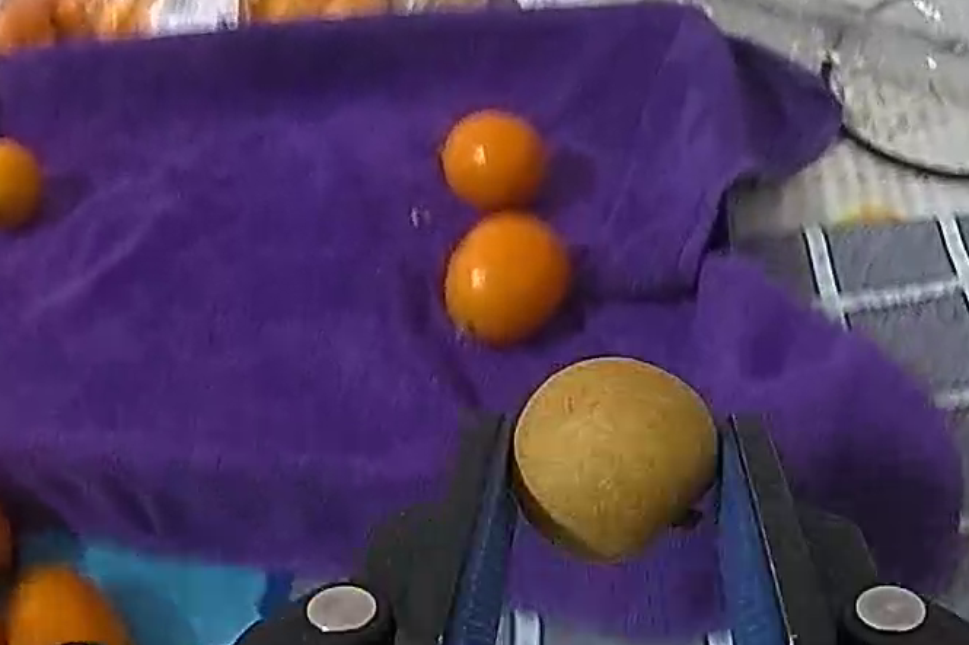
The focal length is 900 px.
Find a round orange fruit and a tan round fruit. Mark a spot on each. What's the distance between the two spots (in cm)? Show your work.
Round orange fruit: at (512, 274), depth ≈ 23.3 cm
Tan round fruit: at (617, 444), depth ≈ 10.7 cm
Difference in the image plane ≈ 2.9 cm
Depth difference = 23.3 - 10.7 = 12.6 cm
Total distance = √(difference in the image plane² + depth difference²) = √(2.9² + 12.6²) = 12.9 cm
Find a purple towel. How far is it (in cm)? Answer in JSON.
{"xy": [220, 360], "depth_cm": 24.3}
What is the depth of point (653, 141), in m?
0.292
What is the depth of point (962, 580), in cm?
18.3
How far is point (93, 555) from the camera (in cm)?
19.5
